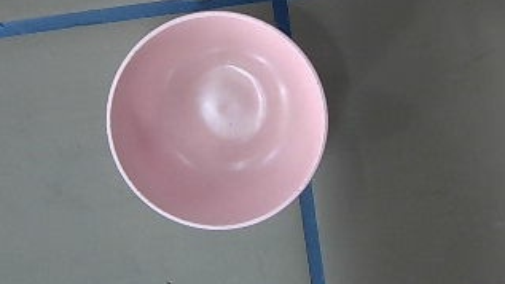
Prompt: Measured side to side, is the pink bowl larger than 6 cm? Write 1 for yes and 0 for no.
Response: 1

